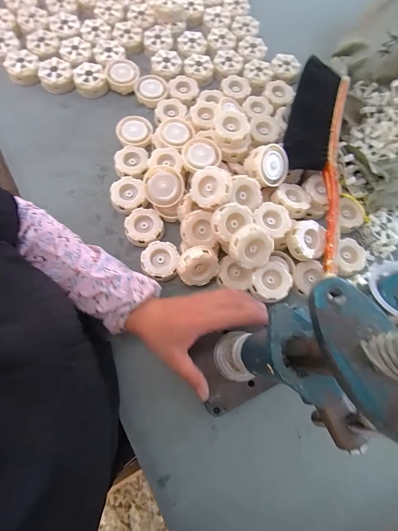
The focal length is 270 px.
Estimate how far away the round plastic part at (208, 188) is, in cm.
40.6
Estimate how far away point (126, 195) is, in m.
0.445
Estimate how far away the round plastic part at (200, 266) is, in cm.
40.6
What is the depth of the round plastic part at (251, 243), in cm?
38.3
